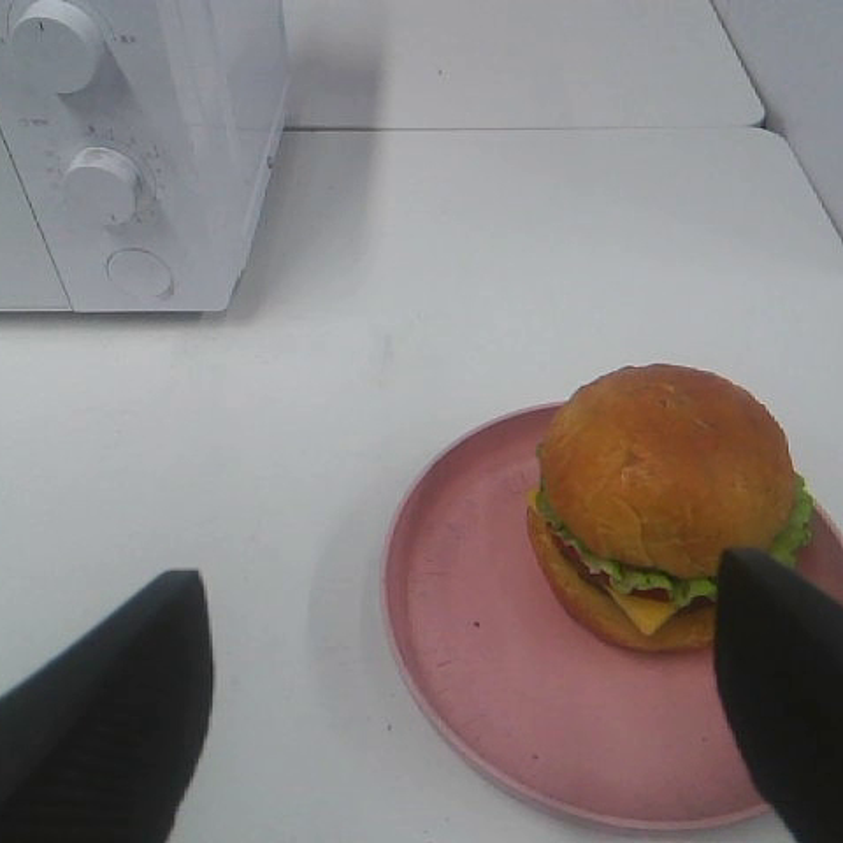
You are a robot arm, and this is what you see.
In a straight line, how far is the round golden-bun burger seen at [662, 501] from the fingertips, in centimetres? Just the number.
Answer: 23.0
